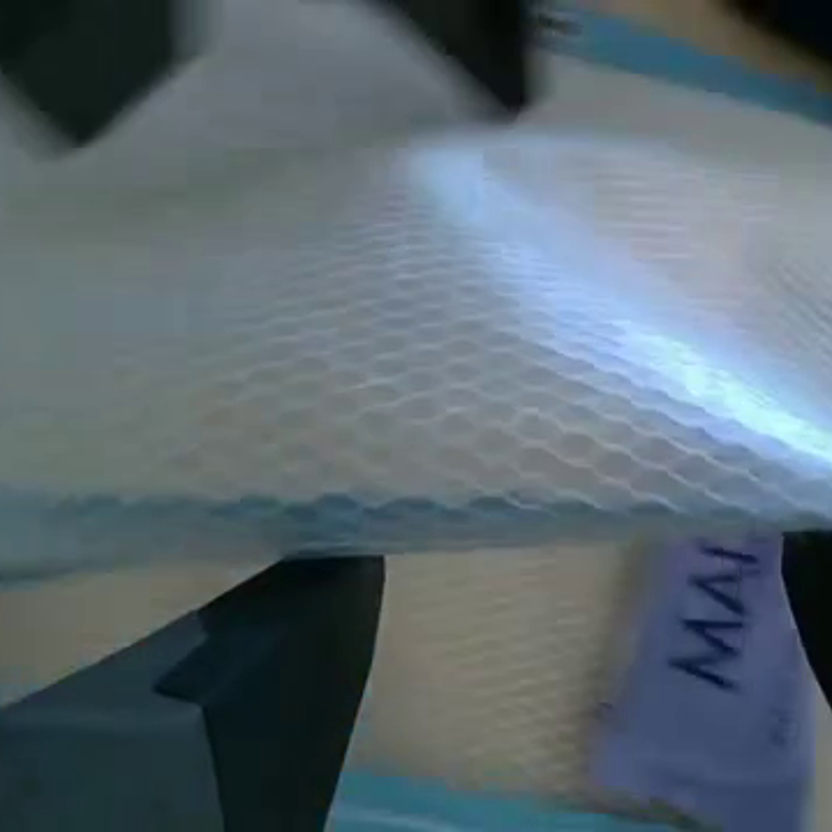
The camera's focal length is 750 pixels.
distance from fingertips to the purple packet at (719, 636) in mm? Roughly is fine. Approximately 65 millimeters
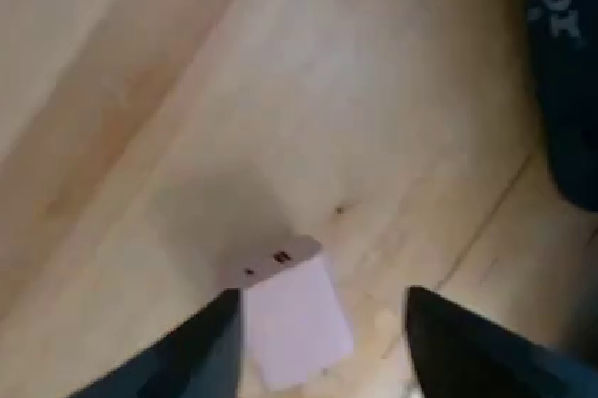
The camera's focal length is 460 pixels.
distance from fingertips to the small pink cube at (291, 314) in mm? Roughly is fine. Approximately 55 millimeters
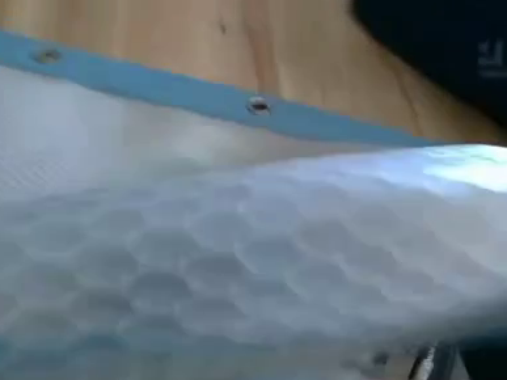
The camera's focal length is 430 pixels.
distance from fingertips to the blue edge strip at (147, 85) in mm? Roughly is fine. Approximately 159 millimeters
